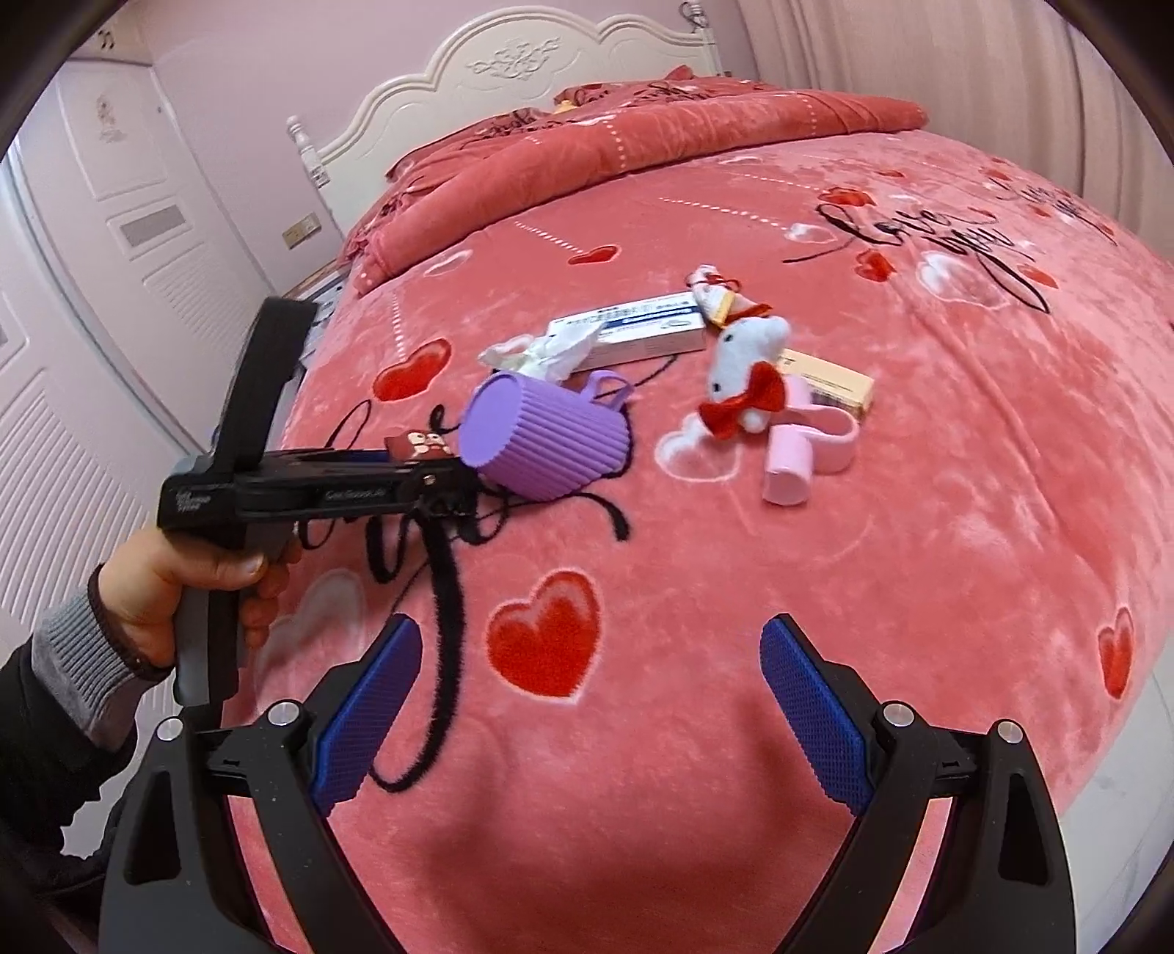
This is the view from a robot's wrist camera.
(1) Give the 3D coordinates of the pink clip relative to the camera origin, in centimetres, with the axis convention x right, y up, z forward.
Solution: (10.1, 2.6, 18.2)
(2) Roughly where is the purple ribbed cup relative to the camera, in centimetres? Use x right, y up, z forward for the axes and give x, y, z.
Solution: (-2.2, 2.8, 21.6)
(3) Give me the signed offset of the small plush cat toy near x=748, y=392 from the camera along each of the axes x right, y up, z forward, in centimetres.
Solution: (7.8, 5.1, 20.3)
